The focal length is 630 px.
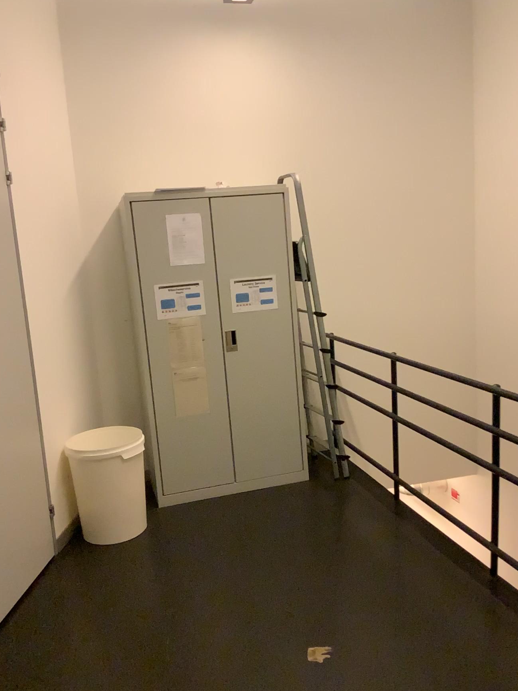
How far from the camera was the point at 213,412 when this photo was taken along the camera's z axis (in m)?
3.97

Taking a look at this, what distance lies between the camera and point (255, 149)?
4.32 meters

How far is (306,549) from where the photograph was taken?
3.26 meters

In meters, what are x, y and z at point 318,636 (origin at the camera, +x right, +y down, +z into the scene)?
(0.24, 1.16, 2.54)

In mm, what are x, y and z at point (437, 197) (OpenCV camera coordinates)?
(1329, -1103, 4731)

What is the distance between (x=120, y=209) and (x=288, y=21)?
1.74 meters

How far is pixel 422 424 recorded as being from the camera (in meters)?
3.51

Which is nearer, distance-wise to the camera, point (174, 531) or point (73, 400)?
point (174, 531)

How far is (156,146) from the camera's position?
415 cm

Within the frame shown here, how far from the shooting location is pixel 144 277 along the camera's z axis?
374cm

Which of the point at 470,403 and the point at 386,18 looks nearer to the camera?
the point at 470,403

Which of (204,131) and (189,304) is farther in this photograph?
(204,131)

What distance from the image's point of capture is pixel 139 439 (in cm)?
363

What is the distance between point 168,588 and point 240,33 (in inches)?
135

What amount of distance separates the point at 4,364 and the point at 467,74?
3801 mm

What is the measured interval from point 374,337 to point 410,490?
4.90 feet

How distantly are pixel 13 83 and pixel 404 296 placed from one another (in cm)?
298

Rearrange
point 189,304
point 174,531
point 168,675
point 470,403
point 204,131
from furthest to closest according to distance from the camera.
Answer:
point 204,131
point 189,304
point 174,531
point 470,403
point 168,675

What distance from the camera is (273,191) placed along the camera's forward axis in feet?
12.7

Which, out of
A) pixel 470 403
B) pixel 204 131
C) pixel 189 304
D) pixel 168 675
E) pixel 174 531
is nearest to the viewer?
pixel 168 675

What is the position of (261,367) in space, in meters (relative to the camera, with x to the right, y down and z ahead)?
(0.01, 0.14, 4.00)

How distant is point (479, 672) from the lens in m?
2.27

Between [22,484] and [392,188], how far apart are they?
10.5 ft
